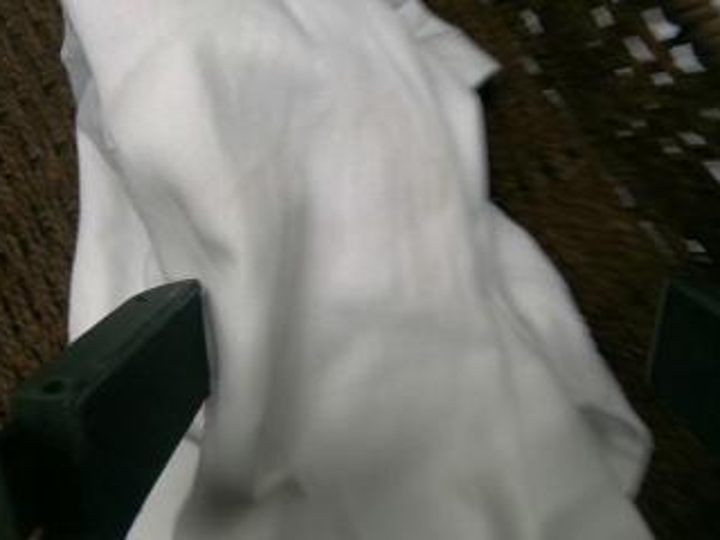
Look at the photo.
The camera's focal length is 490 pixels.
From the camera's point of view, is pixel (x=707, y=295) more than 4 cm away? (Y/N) Y
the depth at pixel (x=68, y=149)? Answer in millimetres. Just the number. 183
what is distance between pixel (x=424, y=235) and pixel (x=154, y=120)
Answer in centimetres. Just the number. 5.9
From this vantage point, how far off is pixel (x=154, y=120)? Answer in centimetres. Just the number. 9.5
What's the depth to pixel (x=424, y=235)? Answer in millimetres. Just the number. 109
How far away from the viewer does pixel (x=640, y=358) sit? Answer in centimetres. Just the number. 14.6
